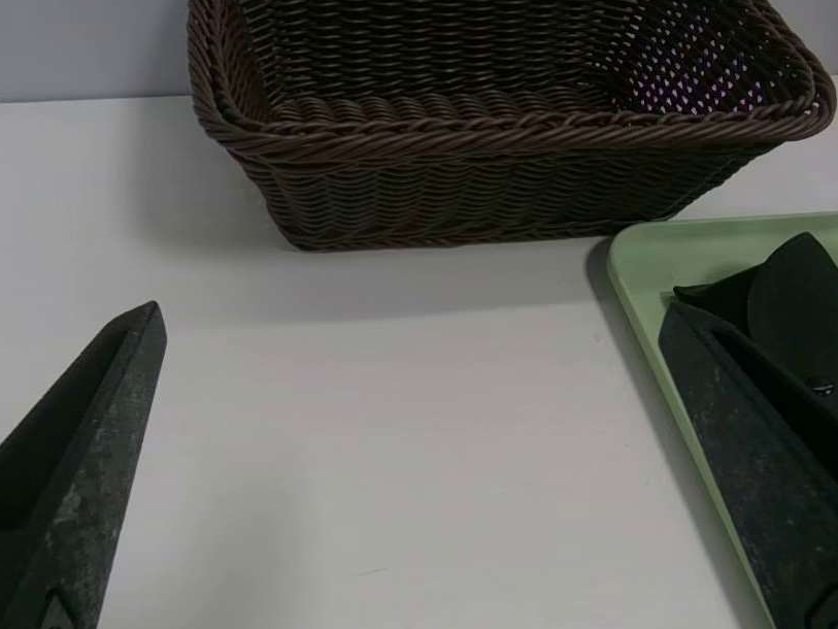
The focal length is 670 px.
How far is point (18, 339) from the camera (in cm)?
32.9
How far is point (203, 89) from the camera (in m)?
0.28
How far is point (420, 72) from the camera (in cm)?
43.2
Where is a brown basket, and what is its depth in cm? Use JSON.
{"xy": [475, 145], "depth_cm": 27.5}
